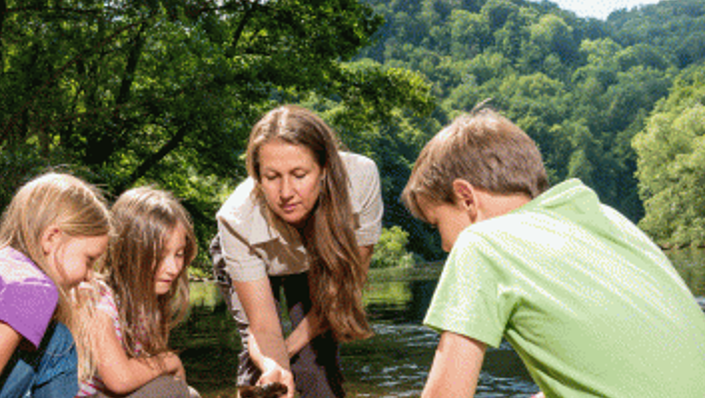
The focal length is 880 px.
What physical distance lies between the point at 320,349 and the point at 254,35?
12017 mm

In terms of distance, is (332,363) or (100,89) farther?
(100,89)

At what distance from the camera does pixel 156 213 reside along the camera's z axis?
303 cm

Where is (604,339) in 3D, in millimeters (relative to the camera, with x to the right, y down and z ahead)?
(498, 286, 1876)

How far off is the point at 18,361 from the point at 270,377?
88 cm

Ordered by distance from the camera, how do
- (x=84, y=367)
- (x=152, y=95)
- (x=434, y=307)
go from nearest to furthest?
1. (x=434, y=307)
2. (x=84, y=367)
3. (x=152, y=95)

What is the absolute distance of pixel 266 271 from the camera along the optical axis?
329 cm

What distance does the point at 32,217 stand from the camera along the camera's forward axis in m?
2.40

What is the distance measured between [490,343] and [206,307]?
1663cm

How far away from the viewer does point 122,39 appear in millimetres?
11932

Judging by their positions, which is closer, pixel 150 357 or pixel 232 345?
pixel 150 357

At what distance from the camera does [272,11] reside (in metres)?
14.7

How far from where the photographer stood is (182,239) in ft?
10.1

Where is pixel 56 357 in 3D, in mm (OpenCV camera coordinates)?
(-839, 447, 2401)

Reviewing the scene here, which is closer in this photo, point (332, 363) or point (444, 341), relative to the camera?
point (444, 341)

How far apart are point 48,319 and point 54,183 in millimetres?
442

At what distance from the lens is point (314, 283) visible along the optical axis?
333 cm

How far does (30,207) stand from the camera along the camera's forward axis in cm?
241

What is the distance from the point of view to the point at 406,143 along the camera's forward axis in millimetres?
51139

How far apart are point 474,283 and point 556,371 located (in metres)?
0.25

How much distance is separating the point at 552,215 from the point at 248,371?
63.7 inches

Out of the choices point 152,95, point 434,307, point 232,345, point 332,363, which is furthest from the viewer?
point 152,95

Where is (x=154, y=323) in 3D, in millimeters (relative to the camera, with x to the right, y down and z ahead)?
(-697, 435, 3039)
